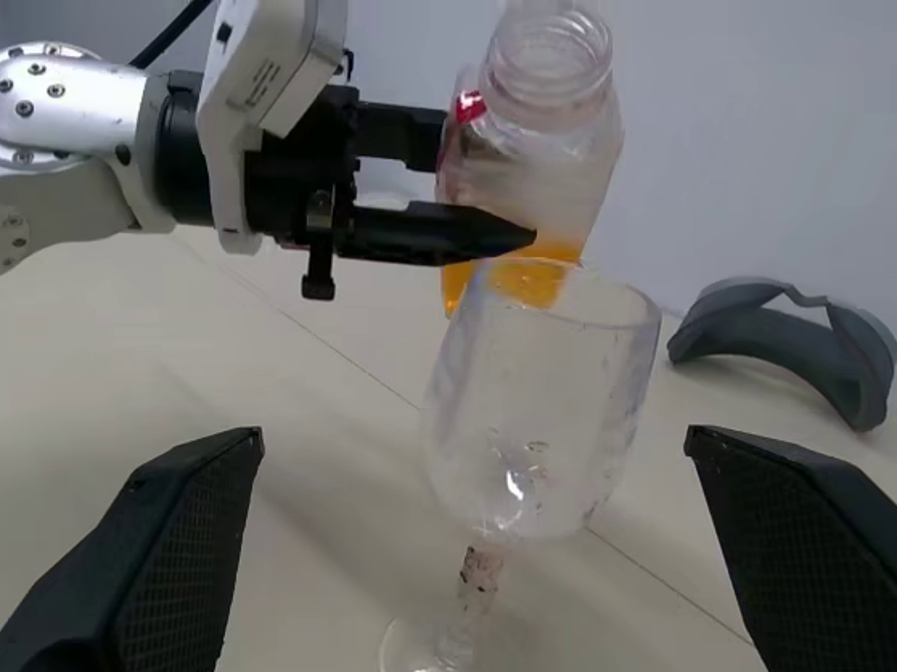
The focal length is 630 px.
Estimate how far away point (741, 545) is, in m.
0.088
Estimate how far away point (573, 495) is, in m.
0.216
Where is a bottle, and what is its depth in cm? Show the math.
Location: (532, 145)
Opposite edges: (454, 100), (621, 146)
Size in the image = sqrt((621 - 454)^2 + (146 - 100)^2) = 173 px
Physical size ≈ 6.4 cm
Depth = focal length * physical size / size in the image = 630 * 6.4 / 173 = 23.3 cm
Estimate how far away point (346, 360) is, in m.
0.490
